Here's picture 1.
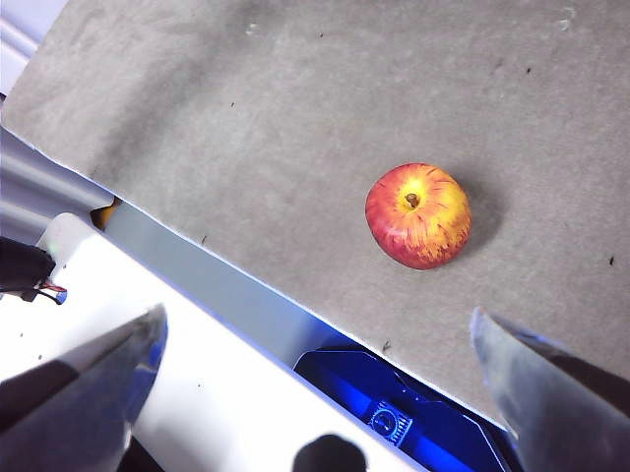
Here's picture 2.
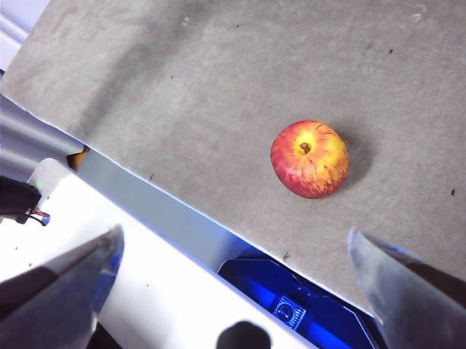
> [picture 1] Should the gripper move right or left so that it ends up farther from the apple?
Left
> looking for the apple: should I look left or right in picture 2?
Right
